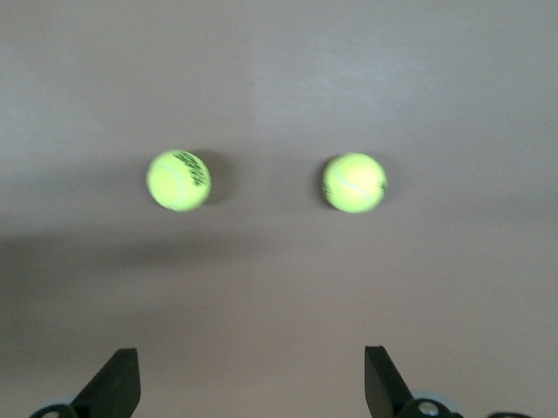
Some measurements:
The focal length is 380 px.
### farther from camera: the surface at 412,379 or the surface at 431,94?
(a) the surface at 412,379
(b) the surface at 431,94
a

### Along the viewing direction, how far away is the surface at 224,381?
(a) 10 inches
(b) 21 inches
b

### Figure out whether the surface at 402,307 or the surface at 371,27 is nearer the camera.
(a) the surface at 402,307
(b) the surface at 371,27
b

### Range to the surface at 300,176?
(a) 91 inches
(b) 54 inches
(c) 19 inches
(d) 32 inches
c

### how far away is the surface at 505,123 from the camera in this shot
(a) 34 inches
(b) 10 inches
(c) 5 inches
(d) 18 inches
d

### Report the point-to-point distance between the surface at 505,123 and the surface at 371,27.
(a) 16 inches
(b) 34 inches
(c) 8 inches
c

### Not the pixel distance, the real one: how far is the surface at 300,176 from the surface at 431,94?
(a) 18 inches
(b) 7 inches
(c) 11 inches
(d) 28 inches
b

### Estimate how far the surface at 412,379 lies from the surface at 402,307 in the physical scene.
(a) 1 inch
(b) 5 inches
(c) 8 inches
(d) 3 inches
b

